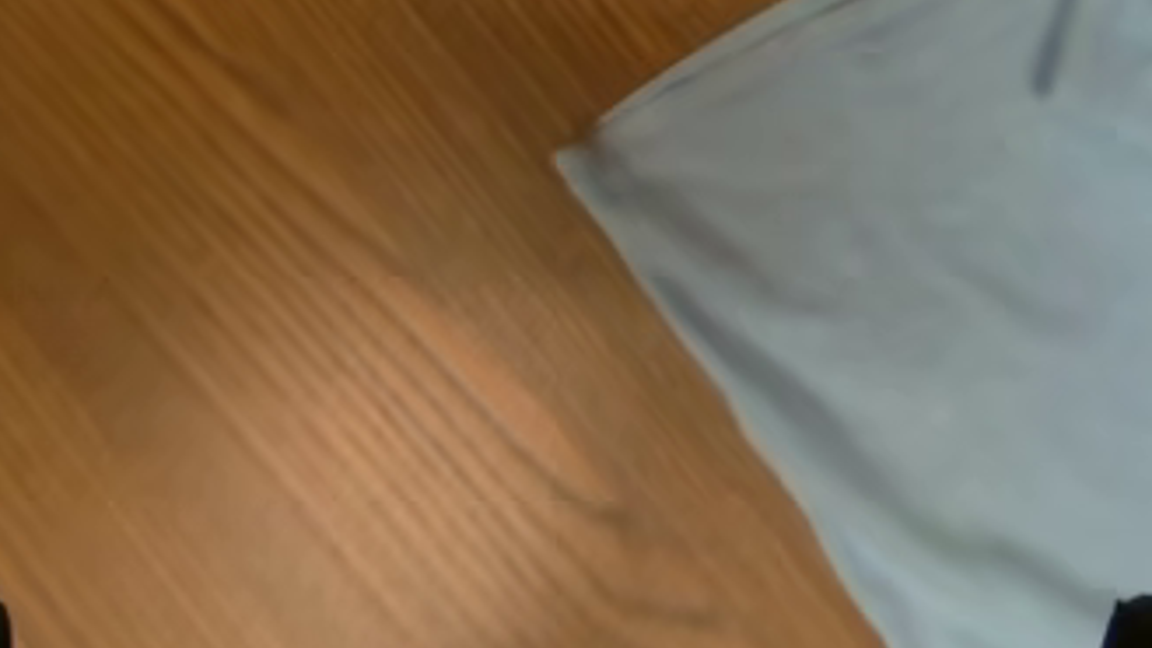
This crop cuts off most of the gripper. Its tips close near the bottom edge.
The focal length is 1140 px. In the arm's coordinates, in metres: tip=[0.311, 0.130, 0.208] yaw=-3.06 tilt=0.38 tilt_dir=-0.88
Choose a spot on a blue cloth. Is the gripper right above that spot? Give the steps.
Blue cloth: pixel (1143, 222)
Spot straight below the gripper: (738, 252)
Gap right in the picture: about 0.098 m
Gap up in the picture: about 0.012 m
Picture right, in the arm's axes = (cos(yaw), sin(yaw)) = (cos(-3.06), sin(-3.06)) = (-0.997, -0.082)
Picture up, in the arm's axes = (-sin(yaw), cos(yaw)) = (0.082, -0.997)
Move = gap right * picture right + gap up * picture up = 0.098 * (-0.997, -0.082) + 0.012 * (0.082, -0.997) = (-0.097, -0.020) m
Goal = tip + move = (0.311, 0.130) + (-0.097, -0.020) = (0.214, 0.110) m
Distance to move = sqrt((-0.097)^2 + (-0.020)^2) = 0.099 m
Lined up (within 0.02 m)? 0.099 >= 0.02, so no
